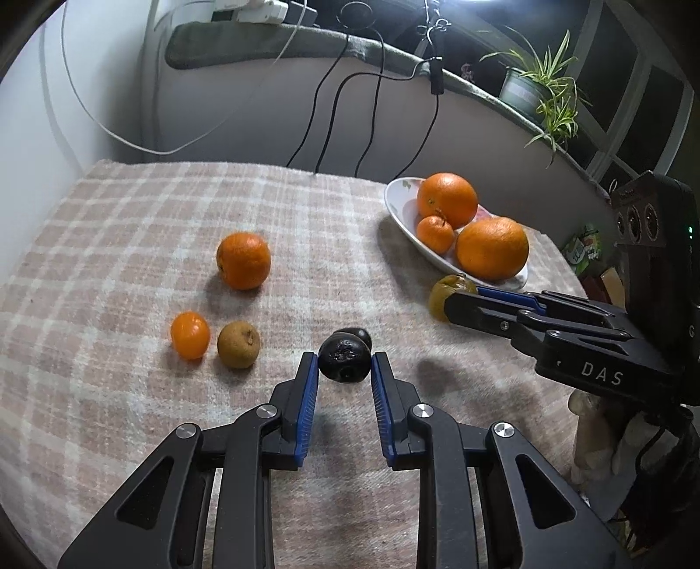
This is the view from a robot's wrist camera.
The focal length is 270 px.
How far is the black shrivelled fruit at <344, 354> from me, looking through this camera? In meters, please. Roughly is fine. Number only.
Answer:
0.12
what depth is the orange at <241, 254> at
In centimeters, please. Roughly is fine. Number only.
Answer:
16
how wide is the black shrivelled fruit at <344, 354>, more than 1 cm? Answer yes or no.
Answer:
Yes.
